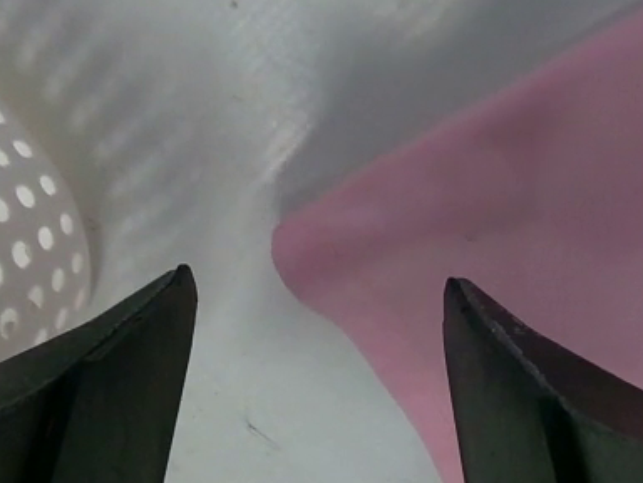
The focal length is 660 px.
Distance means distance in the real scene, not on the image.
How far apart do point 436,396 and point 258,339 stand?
0.055 m

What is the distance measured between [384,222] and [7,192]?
94 millimetres

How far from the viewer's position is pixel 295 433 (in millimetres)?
209

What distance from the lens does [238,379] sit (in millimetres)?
206

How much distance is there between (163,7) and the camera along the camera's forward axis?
0.169 meters

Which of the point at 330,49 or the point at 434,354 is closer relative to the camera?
the point at 330,49

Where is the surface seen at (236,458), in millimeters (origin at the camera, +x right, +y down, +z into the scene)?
(-28, 71, 218)

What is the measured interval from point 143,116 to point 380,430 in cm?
11.5

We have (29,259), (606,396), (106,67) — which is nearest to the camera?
(606,396)

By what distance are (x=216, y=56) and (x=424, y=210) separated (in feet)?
0.222

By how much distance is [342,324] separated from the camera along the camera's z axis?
0.190m

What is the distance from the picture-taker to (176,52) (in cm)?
17.2

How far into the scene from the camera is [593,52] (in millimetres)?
149

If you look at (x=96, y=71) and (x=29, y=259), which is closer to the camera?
(x=29, y=259)

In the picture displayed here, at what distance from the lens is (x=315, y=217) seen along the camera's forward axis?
0.180m

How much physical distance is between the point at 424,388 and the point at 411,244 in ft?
0.148

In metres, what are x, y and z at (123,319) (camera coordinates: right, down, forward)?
(-0.034, 0.013, 0.113)

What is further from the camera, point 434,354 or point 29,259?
point 434,354

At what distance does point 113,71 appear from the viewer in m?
0.179

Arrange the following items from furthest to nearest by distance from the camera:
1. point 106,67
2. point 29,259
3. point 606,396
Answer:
point 106,67 → point 29,259 → point 606,396

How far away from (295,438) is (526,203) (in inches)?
4.07

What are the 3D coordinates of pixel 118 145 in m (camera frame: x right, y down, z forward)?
(-0.058, -0.027, 0.186)

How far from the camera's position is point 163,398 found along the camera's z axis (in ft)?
0.419
